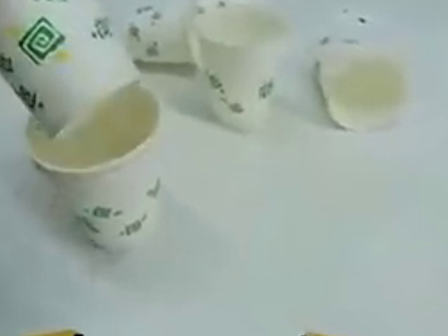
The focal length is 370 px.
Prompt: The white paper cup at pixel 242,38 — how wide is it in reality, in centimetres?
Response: 6 cm

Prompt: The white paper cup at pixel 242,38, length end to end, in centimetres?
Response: 10 cm

